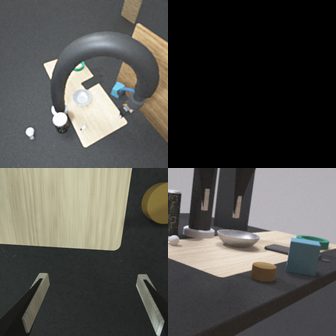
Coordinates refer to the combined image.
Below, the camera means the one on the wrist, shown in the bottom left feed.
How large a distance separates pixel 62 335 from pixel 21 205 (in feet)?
0.864

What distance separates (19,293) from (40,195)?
17.6 centimetres

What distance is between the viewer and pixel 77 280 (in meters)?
0.242

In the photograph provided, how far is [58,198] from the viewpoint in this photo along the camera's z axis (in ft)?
0.620

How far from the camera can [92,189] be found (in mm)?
181

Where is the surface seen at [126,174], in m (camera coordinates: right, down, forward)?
(0.052, -0.093, 0.171)

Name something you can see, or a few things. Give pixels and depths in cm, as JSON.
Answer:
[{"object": "cylinder", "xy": [165, 202], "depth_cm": 15.8}]

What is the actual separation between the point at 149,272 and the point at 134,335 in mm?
150

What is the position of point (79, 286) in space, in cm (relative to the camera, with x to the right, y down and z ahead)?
(-0.7, 5.8, 24.6)

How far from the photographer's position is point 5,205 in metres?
0.198

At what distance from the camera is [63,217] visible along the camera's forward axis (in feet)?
0.653

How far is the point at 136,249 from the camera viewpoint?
0.691 ft

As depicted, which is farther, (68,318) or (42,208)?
(68,318)

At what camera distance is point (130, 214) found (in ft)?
0.625

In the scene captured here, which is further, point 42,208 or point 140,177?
point 42,208

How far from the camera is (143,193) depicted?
7.03 inches

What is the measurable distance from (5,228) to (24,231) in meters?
0.027
